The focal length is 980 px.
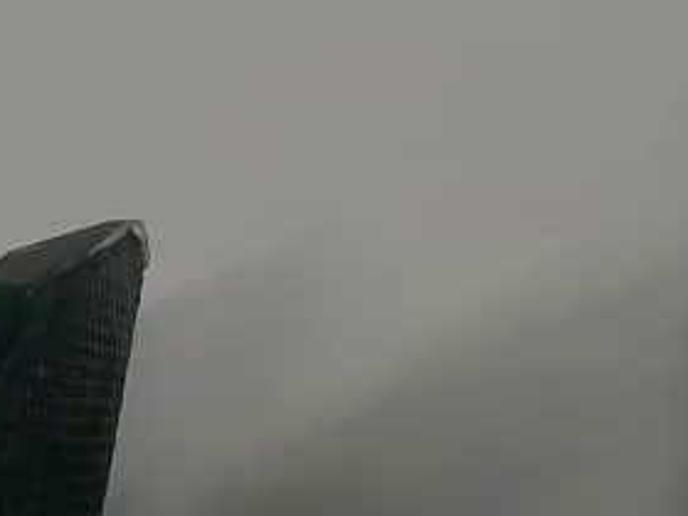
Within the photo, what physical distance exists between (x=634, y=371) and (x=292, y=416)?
4.1cm

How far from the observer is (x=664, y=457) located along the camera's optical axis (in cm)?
10.9

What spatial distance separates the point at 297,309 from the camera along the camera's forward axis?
0.121m

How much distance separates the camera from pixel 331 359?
11.7 cm

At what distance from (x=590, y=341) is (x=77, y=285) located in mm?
63

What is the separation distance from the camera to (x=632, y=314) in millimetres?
120

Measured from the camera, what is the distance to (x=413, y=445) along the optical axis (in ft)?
0.366

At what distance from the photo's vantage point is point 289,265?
0.125 m

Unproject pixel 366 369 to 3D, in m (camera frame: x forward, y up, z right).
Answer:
(0.117, -0.013, 0.003)

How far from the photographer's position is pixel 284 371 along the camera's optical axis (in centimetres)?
11.5

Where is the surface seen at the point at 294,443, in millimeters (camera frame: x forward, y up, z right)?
(109, -20, -5)

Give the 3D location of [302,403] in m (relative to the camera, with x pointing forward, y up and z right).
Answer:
(0.113, -0.016, -0.005)

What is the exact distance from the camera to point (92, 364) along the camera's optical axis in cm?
8.7

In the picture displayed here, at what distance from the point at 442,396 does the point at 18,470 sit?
5.6cm

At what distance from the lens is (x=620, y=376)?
11.6 centimetres

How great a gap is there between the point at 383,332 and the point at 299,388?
0.043 feet
